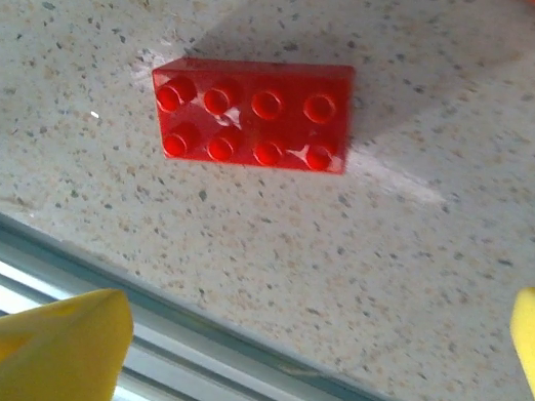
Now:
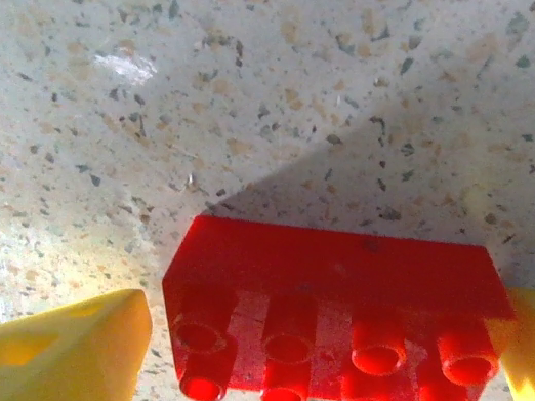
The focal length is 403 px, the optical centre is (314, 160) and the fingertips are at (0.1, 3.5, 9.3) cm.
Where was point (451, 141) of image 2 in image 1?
out of view
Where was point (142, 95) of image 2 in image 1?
out of view
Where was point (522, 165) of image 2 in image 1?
[360, 2]
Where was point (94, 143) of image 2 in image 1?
[122, 12]
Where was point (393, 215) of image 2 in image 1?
[291, 47]
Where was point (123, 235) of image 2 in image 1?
[138, 79]
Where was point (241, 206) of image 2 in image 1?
[204, 49]
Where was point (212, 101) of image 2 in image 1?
out of view
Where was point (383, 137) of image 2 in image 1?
out of view
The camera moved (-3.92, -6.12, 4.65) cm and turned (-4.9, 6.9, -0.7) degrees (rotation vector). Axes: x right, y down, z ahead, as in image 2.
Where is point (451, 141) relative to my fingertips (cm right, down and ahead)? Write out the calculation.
Same point in image 1: out of view, so can't triangulate
Depth ≈ 7.4 cm
Right of the camera = (x - centre x) * depth / focal length = (451 - 314) * 7.4 / 403 = 2.5 cm
Down from the camera = (y - centre y) * depth / focal length = (141 - 160) * 7.4 / 403 = -0.3 cm
From the fingertips = (right, down, depth) - fingertips = (2.5, -0.3, 7.4) - (0.1, 3.5, 9.3) = (2.4, -3.8, -1.9) cm
Is that point where the fingertips would close? no
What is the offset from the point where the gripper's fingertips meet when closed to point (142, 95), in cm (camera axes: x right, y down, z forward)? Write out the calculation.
Same point in image 1: out of view, so can't triangulate
Depth ≈ 7.4 cm
Right of the camera = (x - centre x) * depth / focal length = (142 - 314) * 7.4 / 403 = -3.2 cm
Down from the camera = (y - centre y) * depth / focal length = (95 - 160) * 7.4 / 403 = -1.2 cm
From the fingertips = (right, down, depth) - fingertips = (-3.2, -1.2, 7.4) - (0.1, 3.5, 9.3) = (-3.3, -4.7, -1.9) cm
Is that point where the fingertips would close? no
